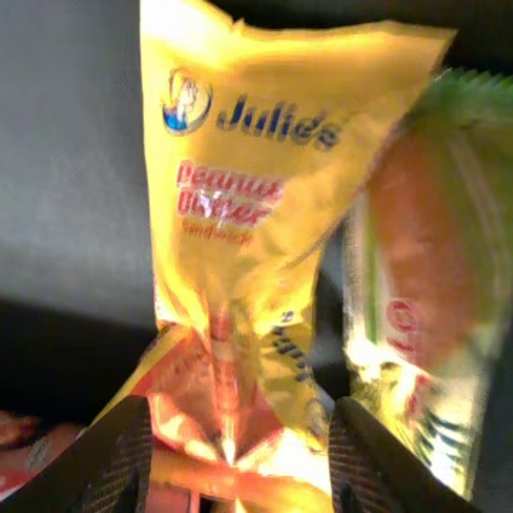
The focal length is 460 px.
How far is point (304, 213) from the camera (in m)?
0.097
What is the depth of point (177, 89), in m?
0.095
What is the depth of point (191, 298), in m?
0.101
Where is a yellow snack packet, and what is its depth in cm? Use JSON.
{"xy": [277, 104], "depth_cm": 9.4}
